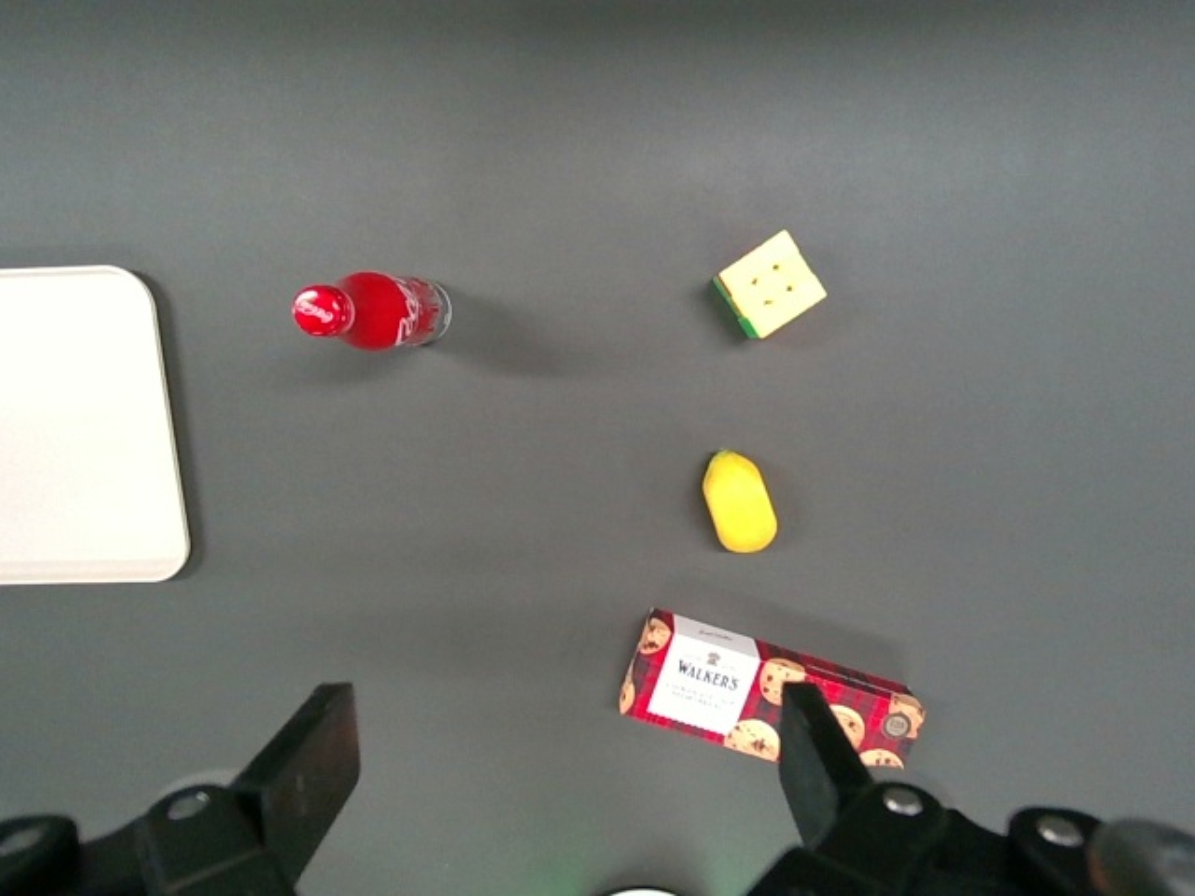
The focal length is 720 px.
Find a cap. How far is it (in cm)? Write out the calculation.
Location: (322, 308)
Opposite edges: (292, 310), (353, 310)
Apparent size = 353 - 292 = 61 px
Physical size ≈ 3.1 cm
Distance = focal length · physical size / apparent size = 720 · 3.1 / 61 = 36.6 cm
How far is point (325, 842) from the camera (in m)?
0.663
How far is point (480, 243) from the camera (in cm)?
56.5
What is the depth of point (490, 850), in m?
0.661
